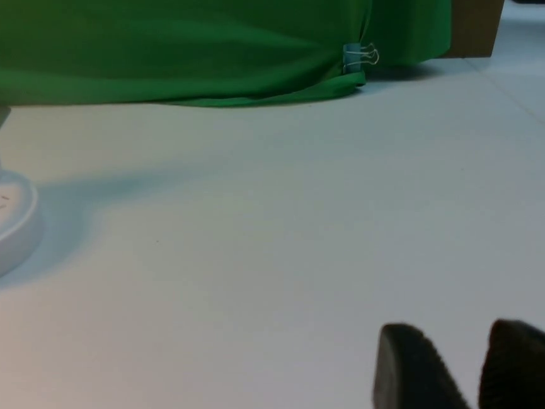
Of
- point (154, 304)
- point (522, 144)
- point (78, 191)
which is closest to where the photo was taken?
point (154, 304)

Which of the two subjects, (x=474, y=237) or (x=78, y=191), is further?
(x=78, y=191)

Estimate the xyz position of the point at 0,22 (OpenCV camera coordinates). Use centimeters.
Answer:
(-27.0, -18.1, 56.2)

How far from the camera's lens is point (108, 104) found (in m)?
0.617

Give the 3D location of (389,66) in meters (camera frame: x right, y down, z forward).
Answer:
(0.139, -0.164, 0.693)

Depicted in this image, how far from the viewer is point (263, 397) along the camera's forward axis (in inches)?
11.74

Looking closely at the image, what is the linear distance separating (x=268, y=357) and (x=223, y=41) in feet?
1.297

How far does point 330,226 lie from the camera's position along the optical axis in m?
0.433

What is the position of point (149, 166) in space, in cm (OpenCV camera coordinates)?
(-11.0, -3.4, 50.6)

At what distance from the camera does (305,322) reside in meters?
0.346

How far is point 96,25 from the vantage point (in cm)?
58.4

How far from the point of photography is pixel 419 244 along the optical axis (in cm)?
41.7

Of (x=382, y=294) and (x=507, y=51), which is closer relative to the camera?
(x=382, y=294)

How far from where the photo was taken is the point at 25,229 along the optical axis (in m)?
0.385

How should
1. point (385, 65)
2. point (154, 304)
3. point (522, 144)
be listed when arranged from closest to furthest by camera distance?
point (154, 304) < point (522, 144) < point (385, 65)

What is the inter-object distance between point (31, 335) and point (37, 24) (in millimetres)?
367

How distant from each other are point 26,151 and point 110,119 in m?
0.097

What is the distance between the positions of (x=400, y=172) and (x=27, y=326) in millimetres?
324

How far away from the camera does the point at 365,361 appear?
322 millimetres

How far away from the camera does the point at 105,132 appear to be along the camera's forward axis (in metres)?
0.562

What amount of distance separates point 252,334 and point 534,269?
7.91 inches

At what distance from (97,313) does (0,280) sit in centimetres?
7.7

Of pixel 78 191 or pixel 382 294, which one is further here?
pixel 78 191
